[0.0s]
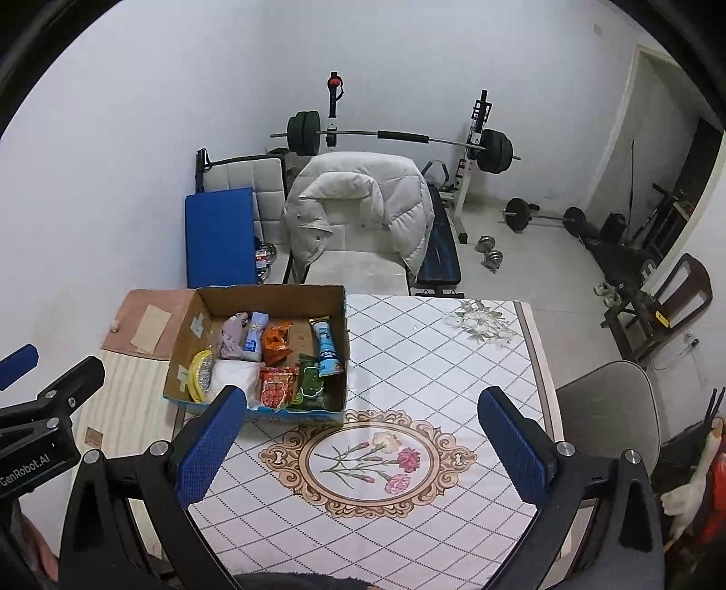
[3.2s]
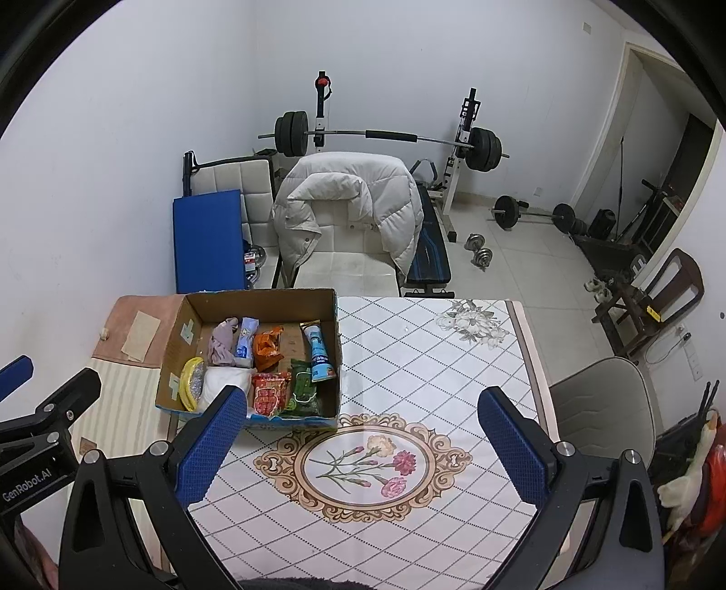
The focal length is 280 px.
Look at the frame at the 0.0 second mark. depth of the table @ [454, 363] ~0.56 meters
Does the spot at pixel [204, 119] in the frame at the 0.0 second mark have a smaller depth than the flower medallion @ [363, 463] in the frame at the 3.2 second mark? no
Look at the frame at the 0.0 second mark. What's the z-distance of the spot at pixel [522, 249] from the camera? ~1.93 meters
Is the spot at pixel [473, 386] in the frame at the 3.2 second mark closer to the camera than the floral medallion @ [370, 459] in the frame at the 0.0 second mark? no
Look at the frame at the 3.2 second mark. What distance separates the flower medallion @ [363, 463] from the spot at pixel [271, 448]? ~0.17 meters
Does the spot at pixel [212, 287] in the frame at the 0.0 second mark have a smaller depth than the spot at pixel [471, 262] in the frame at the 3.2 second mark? yes
